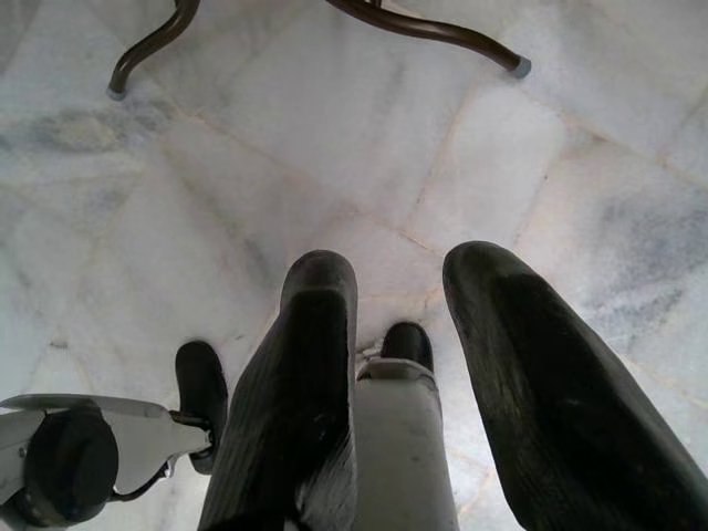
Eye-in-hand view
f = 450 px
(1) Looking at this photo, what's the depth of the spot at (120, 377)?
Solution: about 68.5 centimetres
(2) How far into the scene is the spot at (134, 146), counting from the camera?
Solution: about 71.1 centimetres
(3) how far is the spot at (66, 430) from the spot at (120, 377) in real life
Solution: about 37.9 centimetres
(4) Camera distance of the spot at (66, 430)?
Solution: about 33.8 centimetres
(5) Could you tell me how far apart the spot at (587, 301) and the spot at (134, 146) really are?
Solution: about 71.8 centimetres
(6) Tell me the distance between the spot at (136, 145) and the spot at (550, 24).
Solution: about 65.0 centimetres
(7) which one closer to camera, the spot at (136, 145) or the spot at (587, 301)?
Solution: the spot at (587, 301)
